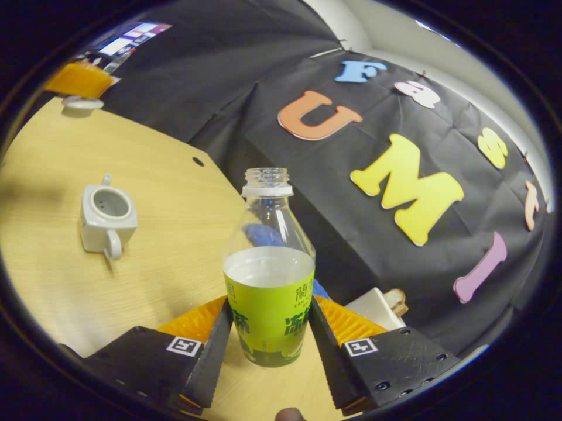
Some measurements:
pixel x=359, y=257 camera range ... 47.7 centimetres
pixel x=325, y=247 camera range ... 51.9 centimetres
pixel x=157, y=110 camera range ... 61.5 centimetres
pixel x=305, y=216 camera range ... 55.5 centimetres
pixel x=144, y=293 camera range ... 14.7 centimetres
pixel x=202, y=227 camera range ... 35.8 centimetres
